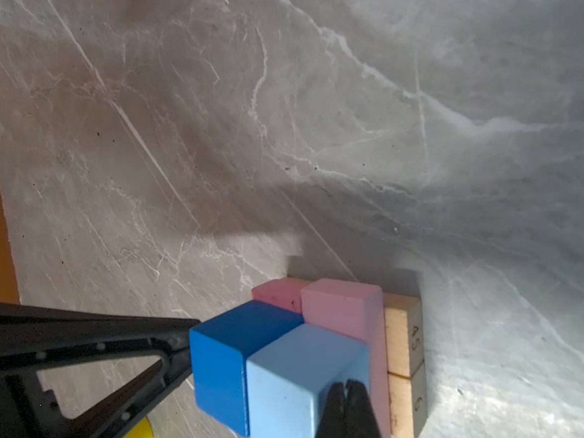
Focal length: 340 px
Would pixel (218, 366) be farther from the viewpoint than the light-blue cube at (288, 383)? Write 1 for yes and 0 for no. 1
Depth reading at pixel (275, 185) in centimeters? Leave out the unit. 17.8
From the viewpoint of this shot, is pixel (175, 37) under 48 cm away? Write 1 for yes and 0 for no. 1
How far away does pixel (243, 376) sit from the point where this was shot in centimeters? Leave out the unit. 11.4
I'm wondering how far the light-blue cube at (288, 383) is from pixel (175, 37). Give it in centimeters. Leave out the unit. 20.3
